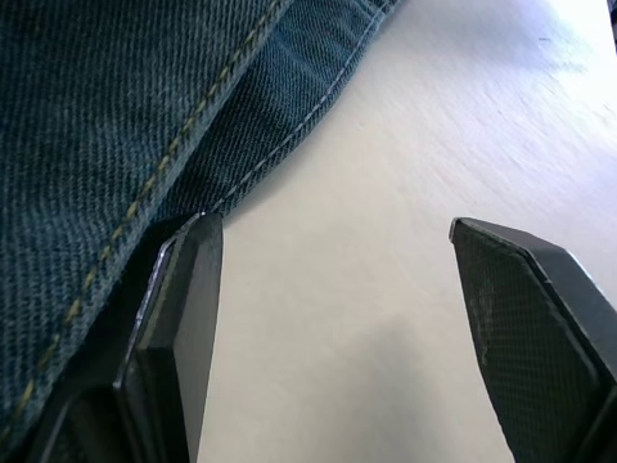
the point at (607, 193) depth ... 8 inches
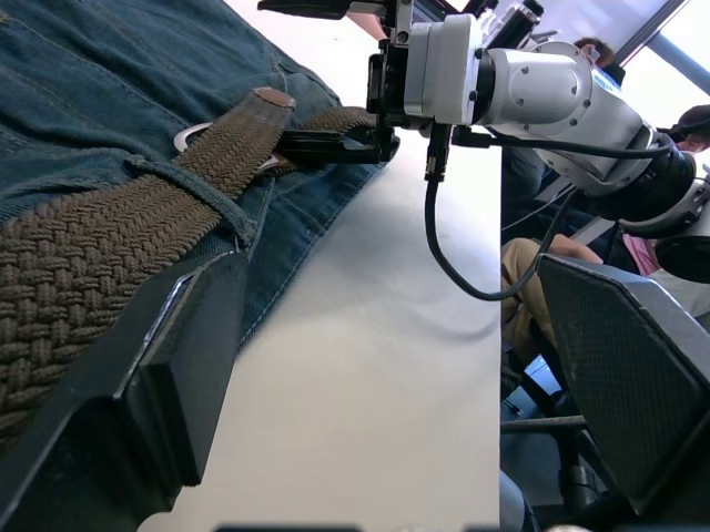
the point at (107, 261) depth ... 5 inches
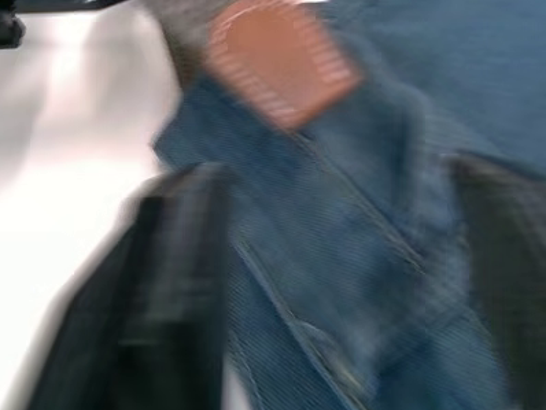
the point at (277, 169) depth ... 8 inches
